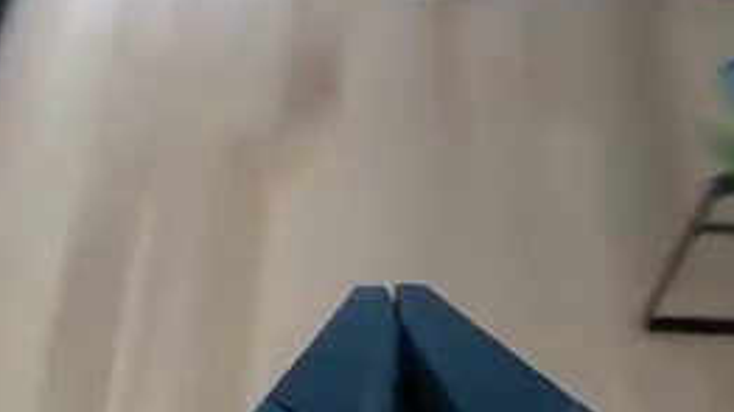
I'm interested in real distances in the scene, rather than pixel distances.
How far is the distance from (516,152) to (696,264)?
140 millimetres

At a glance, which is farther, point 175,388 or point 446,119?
point 446,119

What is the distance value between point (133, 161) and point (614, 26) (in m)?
0.382

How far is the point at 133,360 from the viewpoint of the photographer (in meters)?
0.599

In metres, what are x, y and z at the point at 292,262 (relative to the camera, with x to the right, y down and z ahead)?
(-0.052, 0.038, 0.627)

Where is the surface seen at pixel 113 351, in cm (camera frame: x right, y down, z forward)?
(-17.1, 9.7, 60.2)

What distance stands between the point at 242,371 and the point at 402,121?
218mm

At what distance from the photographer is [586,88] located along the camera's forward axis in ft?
2.227

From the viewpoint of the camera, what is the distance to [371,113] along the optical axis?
0.683 meters

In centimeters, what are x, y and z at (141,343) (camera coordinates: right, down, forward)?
(-15.2, 9.2, 60.4)

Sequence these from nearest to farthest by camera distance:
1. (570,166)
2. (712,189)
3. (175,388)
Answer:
1. (712,189)
2. (175,388)
3. (570,166)

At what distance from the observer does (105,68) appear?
721 millimetres

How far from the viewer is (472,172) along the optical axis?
0.652 m

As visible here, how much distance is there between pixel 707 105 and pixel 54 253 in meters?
0.441

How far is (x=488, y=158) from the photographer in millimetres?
656

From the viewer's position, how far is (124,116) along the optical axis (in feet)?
2.287

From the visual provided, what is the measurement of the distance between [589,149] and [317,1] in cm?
25.1

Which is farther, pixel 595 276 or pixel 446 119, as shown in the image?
pixel 446 119

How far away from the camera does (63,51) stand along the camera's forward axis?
2.409 feet

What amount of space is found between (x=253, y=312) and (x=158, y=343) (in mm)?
67

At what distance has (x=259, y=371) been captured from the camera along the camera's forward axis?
0.589 metres

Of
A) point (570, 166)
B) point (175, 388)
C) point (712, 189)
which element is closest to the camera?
point (712, 189)
